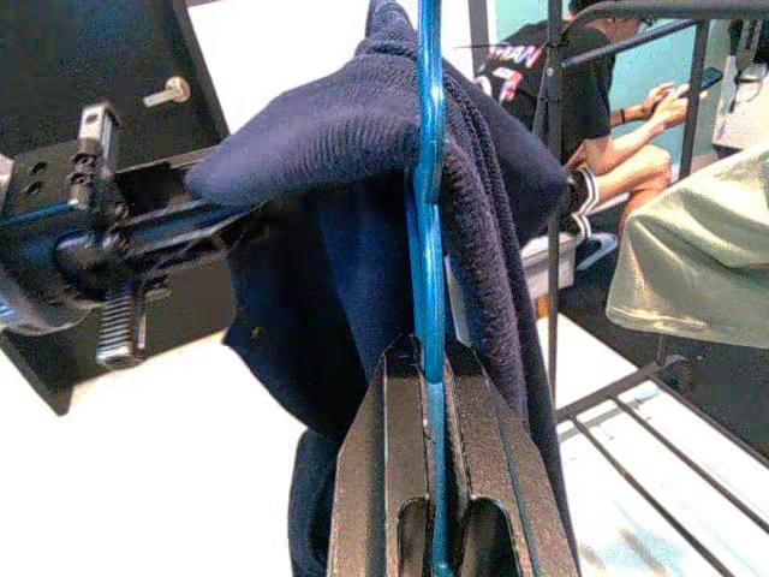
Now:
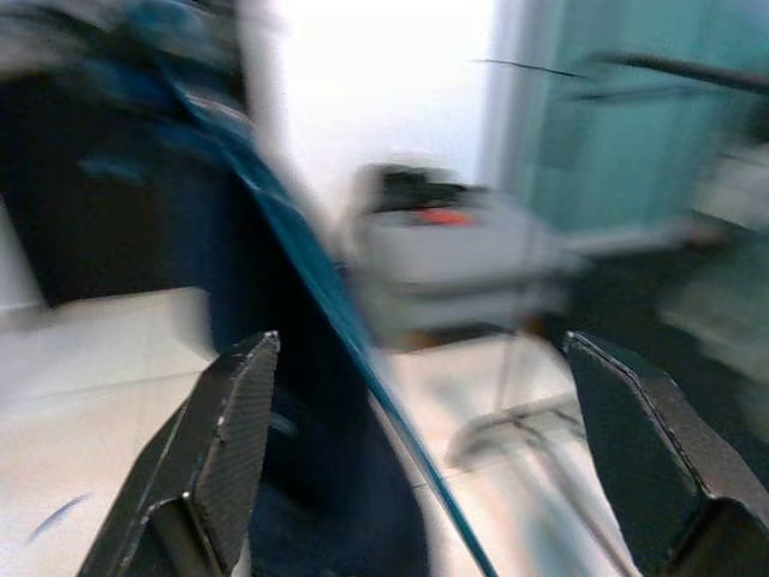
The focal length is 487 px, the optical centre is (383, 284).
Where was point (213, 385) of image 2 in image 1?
on the gripper
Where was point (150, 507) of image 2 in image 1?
on the gripper
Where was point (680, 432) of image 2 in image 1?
on the gripper
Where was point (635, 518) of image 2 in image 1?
on the gripper
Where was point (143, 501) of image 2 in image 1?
on the gripper
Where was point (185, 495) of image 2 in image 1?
on the gripper
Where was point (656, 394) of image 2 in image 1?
on the gripper
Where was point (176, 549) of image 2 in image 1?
on the gripper
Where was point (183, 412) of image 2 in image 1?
on the gripper
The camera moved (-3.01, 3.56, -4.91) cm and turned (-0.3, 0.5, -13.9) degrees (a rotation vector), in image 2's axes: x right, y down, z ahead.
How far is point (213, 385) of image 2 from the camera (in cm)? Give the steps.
Same point in image 1: it moves with the camera, so can't triangulate
Depth by eye ≈ 8.5 cm
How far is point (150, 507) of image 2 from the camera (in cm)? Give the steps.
Same point in image 1: it moves with the camera, so can't triangulate
Depth by eye ≈ 6.2 cm
